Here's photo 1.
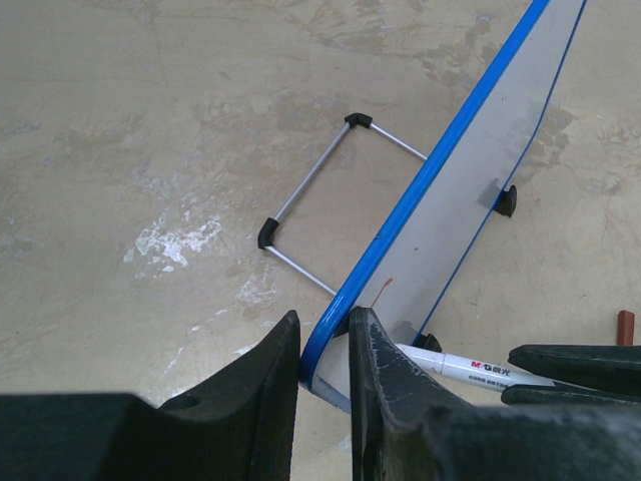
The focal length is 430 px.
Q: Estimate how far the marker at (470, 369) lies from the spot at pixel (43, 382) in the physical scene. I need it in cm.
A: 30.7 cm
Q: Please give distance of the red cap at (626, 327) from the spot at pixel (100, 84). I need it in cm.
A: 51.0 cm
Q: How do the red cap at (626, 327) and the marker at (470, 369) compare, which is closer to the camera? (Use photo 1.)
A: the marker
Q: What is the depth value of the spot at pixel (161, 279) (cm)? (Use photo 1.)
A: 34.9 cm
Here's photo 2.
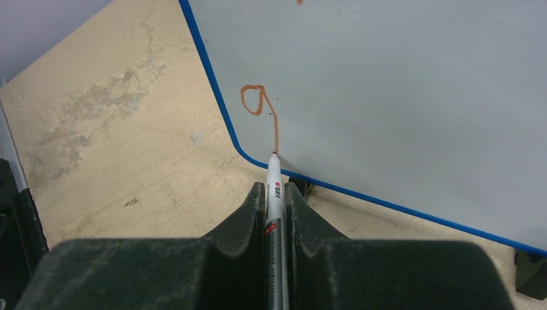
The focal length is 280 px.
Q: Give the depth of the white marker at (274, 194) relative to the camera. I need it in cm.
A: 14.3 cm
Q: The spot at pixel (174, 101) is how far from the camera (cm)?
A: 31.4 cm
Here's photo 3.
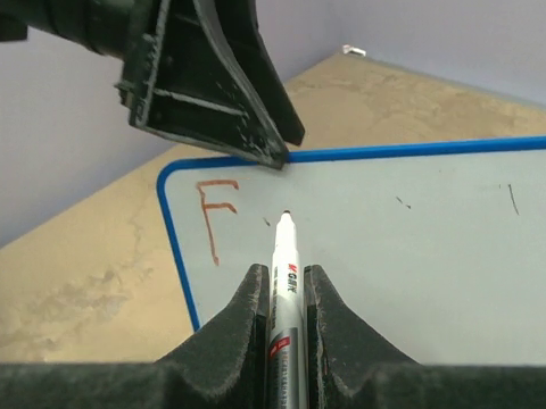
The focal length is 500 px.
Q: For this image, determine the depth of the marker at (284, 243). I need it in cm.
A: 16.8 cm
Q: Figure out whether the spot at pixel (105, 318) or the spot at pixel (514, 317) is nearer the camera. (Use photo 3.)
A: the spot at pixel (514, 317)
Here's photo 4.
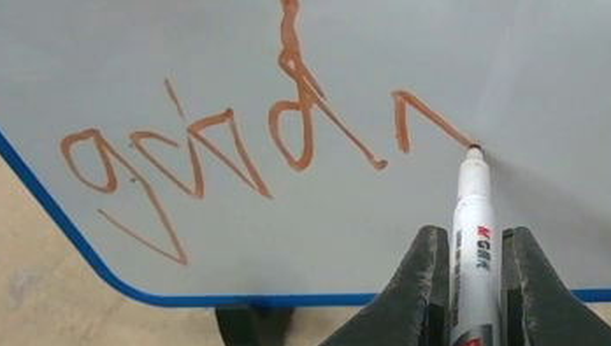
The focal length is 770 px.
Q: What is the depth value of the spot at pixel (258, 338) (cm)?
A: 27.7 cm
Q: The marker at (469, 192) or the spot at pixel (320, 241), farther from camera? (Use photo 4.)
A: the spot at pixel (320, 241)
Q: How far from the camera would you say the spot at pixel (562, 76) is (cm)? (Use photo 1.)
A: 43.2 cm
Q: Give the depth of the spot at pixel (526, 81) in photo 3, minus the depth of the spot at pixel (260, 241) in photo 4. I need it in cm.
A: 40.2 cm
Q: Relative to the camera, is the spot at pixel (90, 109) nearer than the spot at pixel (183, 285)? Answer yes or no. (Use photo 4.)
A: yes
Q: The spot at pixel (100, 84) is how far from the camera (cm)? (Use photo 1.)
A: 39.5 cm
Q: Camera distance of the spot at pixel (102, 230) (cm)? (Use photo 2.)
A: 26.7 cm
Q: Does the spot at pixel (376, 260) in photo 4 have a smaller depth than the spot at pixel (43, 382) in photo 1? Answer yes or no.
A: yes
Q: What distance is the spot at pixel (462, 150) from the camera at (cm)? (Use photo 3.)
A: 26.7 cm
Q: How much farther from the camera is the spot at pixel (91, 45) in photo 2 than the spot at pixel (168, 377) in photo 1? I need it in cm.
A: 8.1 cm
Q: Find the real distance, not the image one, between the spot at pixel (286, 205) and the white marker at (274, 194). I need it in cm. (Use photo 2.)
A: 1.3 cm
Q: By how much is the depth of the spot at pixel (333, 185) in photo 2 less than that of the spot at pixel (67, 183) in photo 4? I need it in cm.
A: 5.7 cm
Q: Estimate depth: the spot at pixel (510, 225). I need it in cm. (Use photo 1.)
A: 38.0 cm
